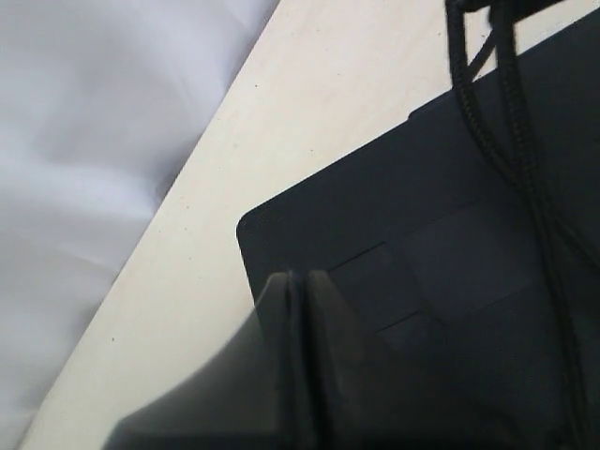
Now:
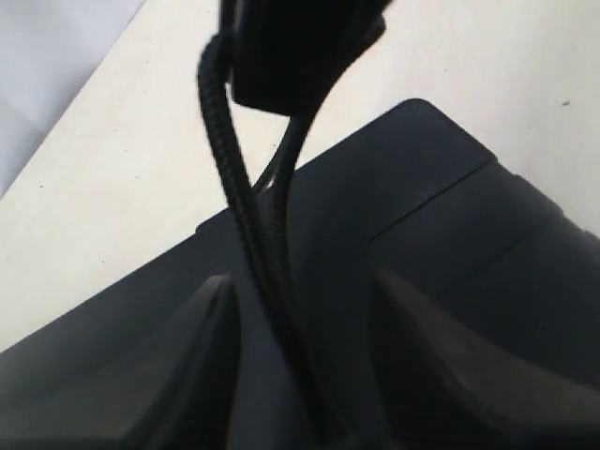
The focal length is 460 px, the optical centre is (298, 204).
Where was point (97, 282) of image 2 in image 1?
[308, 168]
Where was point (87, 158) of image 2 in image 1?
[293, 59]
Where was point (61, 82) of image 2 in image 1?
out of view
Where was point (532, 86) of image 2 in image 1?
out of view
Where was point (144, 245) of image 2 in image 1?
[347, 136]
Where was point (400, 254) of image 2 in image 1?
out of view
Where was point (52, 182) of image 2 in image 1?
[264, 81]
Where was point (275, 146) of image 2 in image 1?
[482, 36]
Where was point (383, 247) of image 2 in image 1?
out of view
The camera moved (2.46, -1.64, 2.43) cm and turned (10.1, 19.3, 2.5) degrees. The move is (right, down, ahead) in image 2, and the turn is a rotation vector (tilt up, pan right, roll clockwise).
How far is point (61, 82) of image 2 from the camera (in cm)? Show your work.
Same point in image 1: out of view, so can't triangulate
Depth ≈ 42.3 cm
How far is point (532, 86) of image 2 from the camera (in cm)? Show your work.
Same point in image 1: out of view, so can't triangulate
Depth ≈ 31.3 cm
